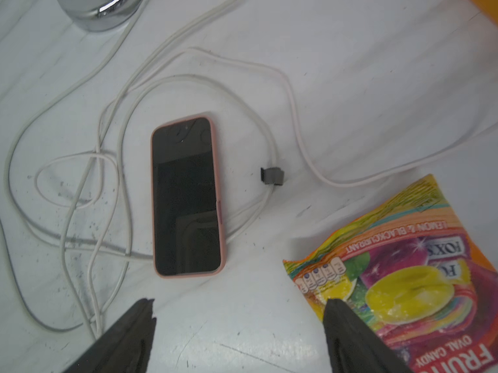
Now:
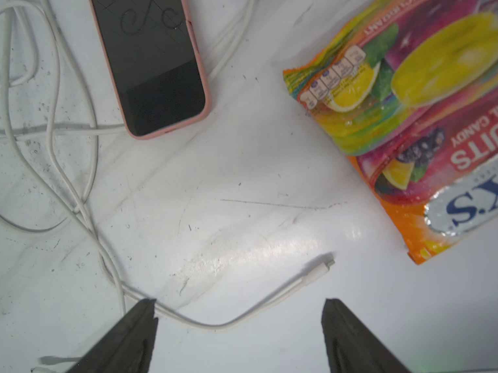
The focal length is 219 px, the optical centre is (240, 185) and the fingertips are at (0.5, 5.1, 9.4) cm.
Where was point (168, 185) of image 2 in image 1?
[176, 318]
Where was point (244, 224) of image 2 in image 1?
out of view
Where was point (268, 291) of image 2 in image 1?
out of view
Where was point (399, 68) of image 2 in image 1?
[371, 288]
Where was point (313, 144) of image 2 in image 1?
[305, 317]
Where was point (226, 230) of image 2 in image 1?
out of view
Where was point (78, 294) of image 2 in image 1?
out of view
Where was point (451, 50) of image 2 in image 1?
[410, 287]
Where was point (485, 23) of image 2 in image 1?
[433, 275]
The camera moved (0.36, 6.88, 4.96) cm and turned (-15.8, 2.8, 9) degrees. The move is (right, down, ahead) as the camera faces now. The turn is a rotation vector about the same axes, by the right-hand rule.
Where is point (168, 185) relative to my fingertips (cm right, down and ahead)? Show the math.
Same point in image 1: (176, 318)
Lens distortion: small, but non-square pixels can throw off triangulation
Depth ≈ 19.2 cm
Right of the camera = (x - centre x) * depth / focal length = (168 - 240) * 19.2 / 219 = -6.3 cm
Down from the camera = (y - centre y) * depth / focal length = (185 - 185) * 19.2 / 219 = 0.0 cm
From the fingertips = (right, down, depth) - fingertips = (-6.3, 0.0, 19.2) - (0.5, 5.1, 9.4) = (-6.8, -5.1, 9.8) cm
Between the fingers? no
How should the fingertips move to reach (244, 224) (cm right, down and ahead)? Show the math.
Same point in image 1: out of view, so can't triangulate
Depth ≈ 18.5 cm
Right of the camera ≈ 0.4 cm
Down from the camera ≈ 3.1 cm
From the fingertips = (right, down, depth) - fingertips = (0.4, 3.1, 18.5) - (0.5, 5.1, 9.4) = (-0.1, -2.0, 9.1) cm
Between the fingers? no
